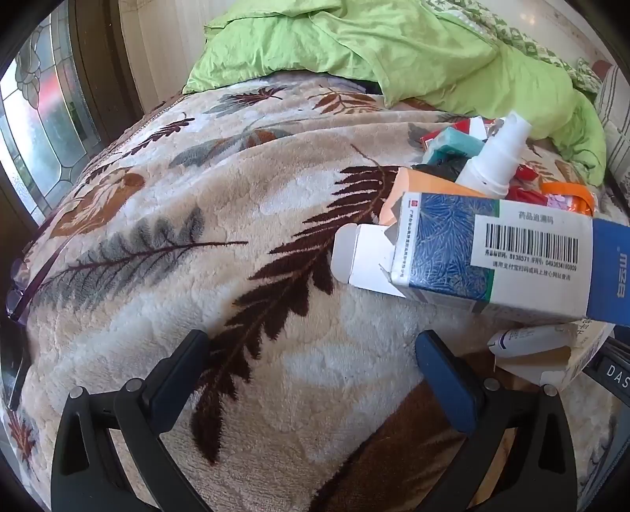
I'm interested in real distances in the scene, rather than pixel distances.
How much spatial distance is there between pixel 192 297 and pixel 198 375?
43 millimetres

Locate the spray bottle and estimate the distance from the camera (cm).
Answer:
(496,162), 8.7 cm

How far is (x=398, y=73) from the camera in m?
0.28

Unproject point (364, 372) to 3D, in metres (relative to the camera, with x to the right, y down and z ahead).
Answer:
(0.022, 0.048, 0.095)

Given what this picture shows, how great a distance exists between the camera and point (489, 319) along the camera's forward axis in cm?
10.8

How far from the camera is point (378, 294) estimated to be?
120 millimetres

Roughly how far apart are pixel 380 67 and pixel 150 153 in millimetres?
361

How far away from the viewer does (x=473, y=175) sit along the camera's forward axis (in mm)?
101

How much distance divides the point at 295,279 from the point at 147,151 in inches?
12.08

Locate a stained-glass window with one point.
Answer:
[35, 118]

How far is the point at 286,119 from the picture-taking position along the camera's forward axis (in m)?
0.27

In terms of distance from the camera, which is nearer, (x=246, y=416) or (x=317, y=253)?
(x=246, y=416)

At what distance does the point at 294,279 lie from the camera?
123 mm

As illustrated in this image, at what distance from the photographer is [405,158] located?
202mm

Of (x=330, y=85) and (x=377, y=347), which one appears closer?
(x=377, y=347)

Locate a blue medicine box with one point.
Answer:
(492, 260)

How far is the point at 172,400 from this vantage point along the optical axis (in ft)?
0.21

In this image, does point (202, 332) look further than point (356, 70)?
No

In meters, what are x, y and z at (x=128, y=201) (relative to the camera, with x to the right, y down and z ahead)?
(-0.174, -0.058, 0.173)

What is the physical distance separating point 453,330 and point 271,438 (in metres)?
0.10
